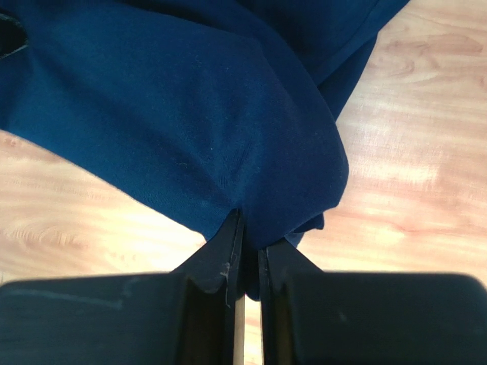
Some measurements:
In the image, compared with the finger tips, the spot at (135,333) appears lower.
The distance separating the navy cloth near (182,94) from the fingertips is 0.064 m.
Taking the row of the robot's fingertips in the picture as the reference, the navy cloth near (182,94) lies above it.
